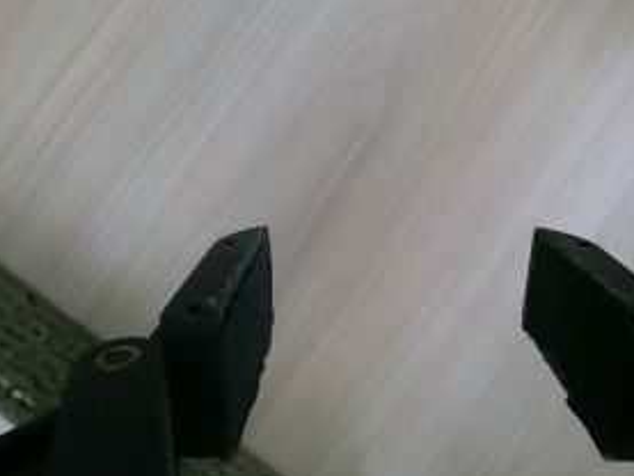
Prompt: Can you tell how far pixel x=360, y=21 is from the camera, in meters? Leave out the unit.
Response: 0.238

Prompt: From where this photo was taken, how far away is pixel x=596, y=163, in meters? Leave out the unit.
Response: 0.231

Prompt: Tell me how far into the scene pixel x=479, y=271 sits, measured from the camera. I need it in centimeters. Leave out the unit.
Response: 23.9

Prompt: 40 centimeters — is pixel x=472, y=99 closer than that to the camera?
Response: yep

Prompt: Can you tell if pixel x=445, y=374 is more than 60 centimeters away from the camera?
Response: nope

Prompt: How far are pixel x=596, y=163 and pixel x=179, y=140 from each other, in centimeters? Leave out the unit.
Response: 20.5

